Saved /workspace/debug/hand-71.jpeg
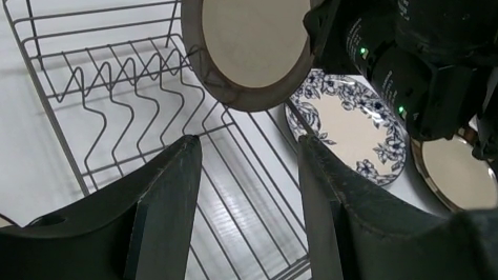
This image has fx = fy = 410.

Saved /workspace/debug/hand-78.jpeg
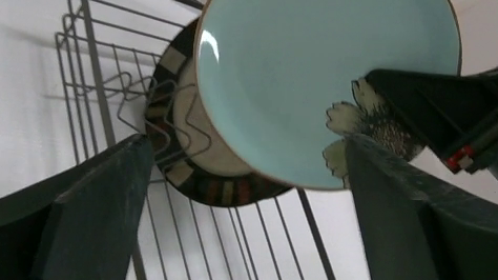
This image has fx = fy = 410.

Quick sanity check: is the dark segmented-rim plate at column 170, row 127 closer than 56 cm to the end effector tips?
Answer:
yep
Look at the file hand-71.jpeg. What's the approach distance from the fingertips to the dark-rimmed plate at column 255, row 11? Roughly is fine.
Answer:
29 cm or so.
